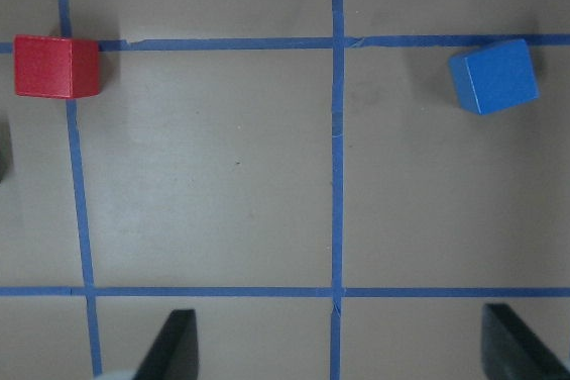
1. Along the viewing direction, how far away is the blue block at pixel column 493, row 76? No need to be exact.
I'd say 37 centimeters.
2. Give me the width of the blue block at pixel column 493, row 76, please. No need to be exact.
Close to 6 centimeters.
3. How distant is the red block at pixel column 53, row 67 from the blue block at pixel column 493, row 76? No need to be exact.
Just about 35 centimeters.
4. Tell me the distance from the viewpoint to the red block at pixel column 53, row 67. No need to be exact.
Around 38 centimeters.
